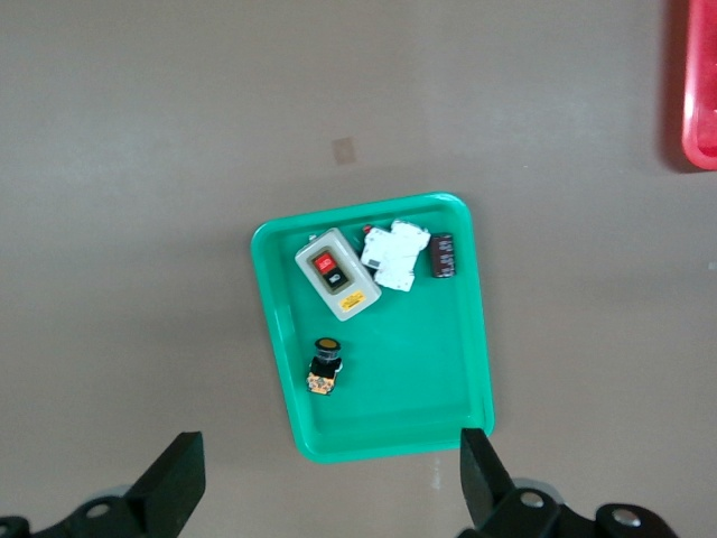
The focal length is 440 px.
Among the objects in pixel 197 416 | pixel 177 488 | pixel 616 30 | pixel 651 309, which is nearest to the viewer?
pixel 177 488

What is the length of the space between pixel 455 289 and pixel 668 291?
0.864 ft

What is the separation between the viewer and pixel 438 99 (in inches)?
19.60

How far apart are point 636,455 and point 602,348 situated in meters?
0.169

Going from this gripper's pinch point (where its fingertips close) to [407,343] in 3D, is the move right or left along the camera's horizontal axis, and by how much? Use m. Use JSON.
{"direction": "right", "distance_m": 0.069}

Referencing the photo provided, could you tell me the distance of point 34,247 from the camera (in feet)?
1.868

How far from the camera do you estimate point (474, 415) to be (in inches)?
22.82

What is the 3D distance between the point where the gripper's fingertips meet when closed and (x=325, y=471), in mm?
511

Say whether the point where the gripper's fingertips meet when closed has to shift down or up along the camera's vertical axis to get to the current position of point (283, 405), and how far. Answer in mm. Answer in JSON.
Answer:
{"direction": "down", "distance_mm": 120}

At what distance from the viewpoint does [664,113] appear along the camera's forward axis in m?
0.487

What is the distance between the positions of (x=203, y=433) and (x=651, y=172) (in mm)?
674

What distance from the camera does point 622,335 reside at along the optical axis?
1.804 ft

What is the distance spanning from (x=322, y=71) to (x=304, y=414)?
1.410ft

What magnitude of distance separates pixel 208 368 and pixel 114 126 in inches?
13.02

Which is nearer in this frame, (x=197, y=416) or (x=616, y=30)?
(x=616, y=30)

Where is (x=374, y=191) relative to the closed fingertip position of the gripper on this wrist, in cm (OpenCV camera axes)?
(2.6, -16.2, 36.2)

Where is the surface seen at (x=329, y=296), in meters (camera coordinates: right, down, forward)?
(-0.037, 0.026, 0.505)

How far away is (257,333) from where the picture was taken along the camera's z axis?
1.898 ft

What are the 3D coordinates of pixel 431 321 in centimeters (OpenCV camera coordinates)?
(8.9, 6.1, 55.7)

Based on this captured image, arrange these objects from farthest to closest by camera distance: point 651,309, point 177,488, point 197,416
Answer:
point 197,416
point 651,309
point 177,488

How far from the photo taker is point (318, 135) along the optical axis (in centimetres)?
51.5

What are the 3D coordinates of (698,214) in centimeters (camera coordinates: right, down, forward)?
(39.9, -7.0, 51.1)

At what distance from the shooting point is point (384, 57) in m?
0.491

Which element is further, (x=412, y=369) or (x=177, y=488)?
(x=412, y=369)

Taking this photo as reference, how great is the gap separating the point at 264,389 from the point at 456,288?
0.962ft

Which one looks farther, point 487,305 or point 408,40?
point 487,305

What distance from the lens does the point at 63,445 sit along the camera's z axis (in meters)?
0.639
